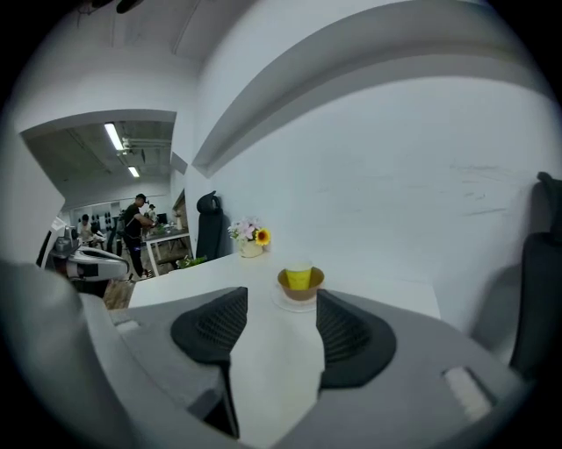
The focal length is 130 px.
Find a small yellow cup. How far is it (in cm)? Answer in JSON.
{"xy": [297, 272], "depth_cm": 29.8}
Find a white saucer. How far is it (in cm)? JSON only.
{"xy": [279, 298], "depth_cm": 30.3}
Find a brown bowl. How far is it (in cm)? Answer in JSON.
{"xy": [317, 276], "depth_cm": 31.4}
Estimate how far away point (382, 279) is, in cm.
30.6
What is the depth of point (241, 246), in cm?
61.2
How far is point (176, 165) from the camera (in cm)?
115.6
